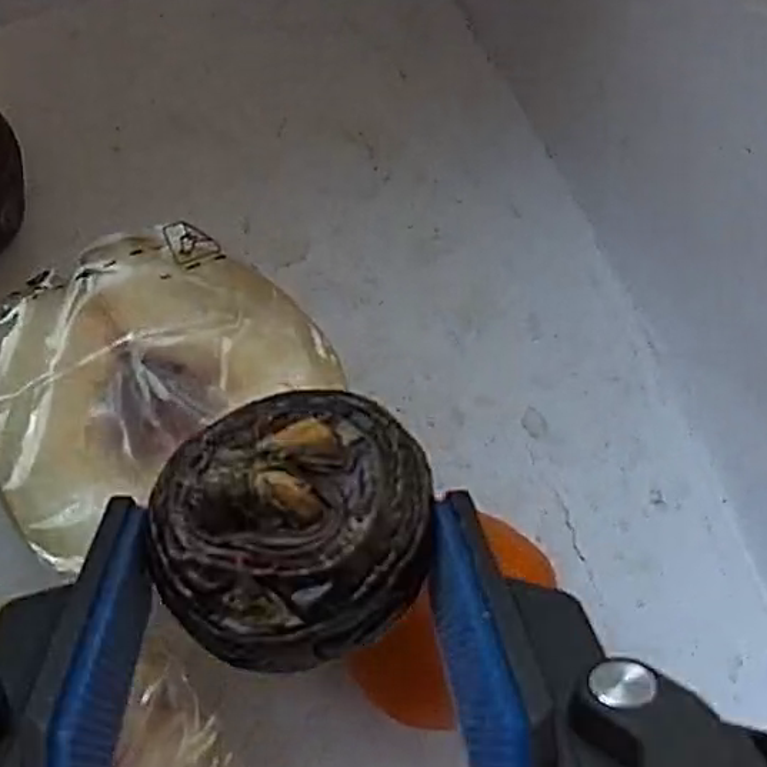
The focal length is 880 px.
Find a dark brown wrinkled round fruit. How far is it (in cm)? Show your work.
Location: (293, 516)
Opposite edges: (149, 531), (429, 531)
Span in pixels = 429 - 149 = 280 px
Physical span ~ 3.6 cm
Depth = focal length * physical span / span in pixels = 880 * 3.6 / 280 = 11.3 cm
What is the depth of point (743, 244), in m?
0.171
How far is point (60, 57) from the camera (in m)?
0.194
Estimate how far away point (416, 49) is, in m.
0.214
